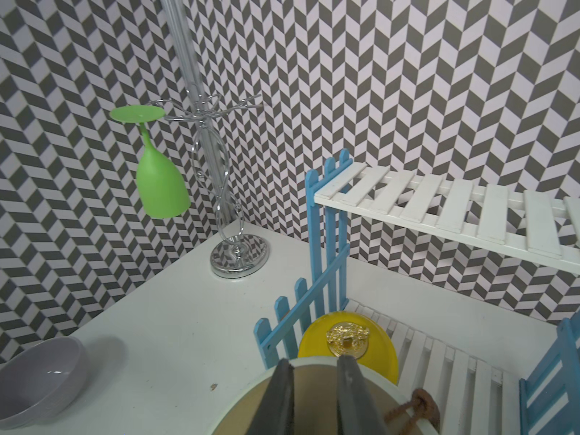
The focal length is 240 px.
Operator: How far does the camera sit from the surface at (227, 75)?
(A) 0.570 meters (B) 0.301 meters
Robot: (A) 0.570 meters
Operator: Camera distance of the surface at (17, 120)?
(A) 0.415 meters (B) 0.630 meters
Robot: (A) 0.415 meters
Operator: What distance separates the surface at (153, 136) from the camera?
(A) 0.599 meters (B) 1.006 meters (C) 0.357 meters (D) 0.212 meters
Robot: (A) 0.599 meters
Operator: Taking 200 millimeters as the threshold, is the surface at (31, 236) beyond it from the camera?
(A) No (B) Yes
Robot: (B) Yes
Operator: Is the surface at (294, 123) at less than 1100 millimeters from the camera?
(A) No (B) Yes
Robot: (B) Yes
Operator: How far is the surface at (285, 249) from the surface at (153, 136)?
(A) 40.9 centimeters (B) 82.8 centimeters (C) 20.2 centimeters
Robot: (A) 40.9 centimeters
